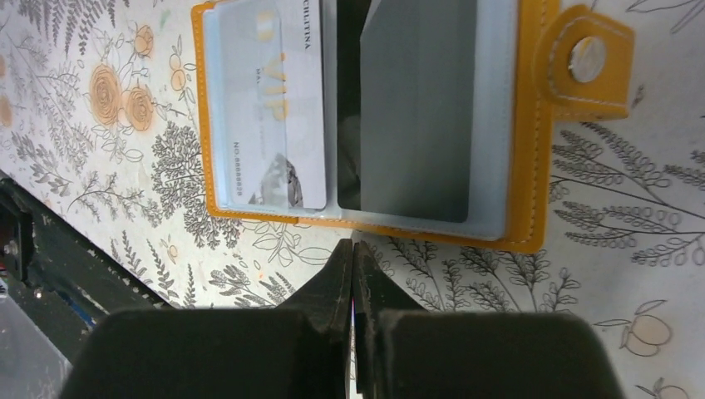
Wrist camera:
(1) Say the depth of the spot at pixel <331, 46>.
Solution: Around 134 millimetres.
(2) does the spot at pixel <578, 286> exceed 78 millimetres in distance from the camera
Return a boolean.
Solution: True
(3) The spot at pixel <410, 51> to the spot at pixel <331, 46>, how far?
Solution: Somewhere around 32 millimetres.
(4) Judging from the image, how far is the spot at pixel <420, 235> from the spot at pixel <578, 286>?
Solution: It comes to 52 millimetres.
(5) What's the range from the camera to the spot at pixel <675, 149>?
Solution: Maybe 98 millimetres.
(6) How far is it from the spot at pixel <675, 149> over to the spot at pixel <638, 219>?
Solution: ~21 millimetres
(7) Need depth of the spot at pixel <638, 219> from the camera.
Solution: Roughly 104 millimetres from the viewpoint.
